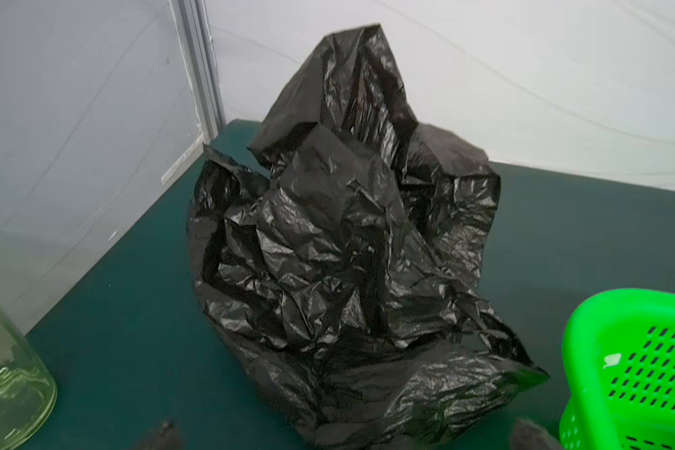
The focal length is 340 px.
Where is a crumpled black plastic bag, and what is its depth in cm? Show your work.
Pixel: (351, 252)
Edges: (264, 119), (476, 421)
Span in pixels = √((476 − 264)² + (421 − 119)²) = 369 px
Actual span ≈ 26.6 cm
Depth = focal length × actual span / span in pixels = 340 × 26.6 / 369 = 24.5 cm
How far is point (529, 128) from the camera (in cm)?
47.0
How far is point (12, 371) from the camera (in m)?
0.218
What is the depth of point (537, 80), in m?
0.432
